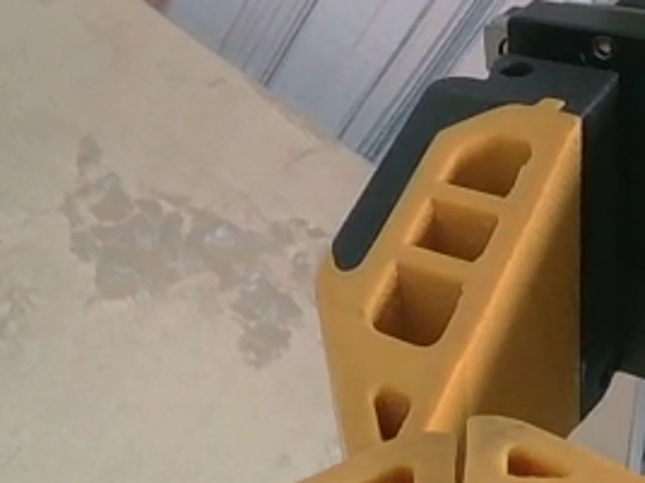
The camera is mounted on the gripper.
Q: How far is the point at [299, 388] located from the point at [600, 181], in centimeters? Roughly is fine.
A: Straight line: 40 cm.
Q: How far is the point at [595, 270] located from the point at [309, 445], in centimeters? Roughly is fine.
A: Straight line: 37 cm.
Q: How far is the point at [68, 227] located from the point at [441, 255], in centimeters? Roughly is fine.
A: Straight line: 43 cm.
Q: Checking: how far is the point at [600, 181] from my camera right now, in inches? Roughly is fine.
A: Looks like 6 in.
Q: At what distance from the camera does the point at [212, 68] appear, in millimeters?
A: Somewhere near 683 mm.
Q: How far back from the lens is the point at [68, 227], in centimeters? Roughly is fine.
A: It's 53 cm away.
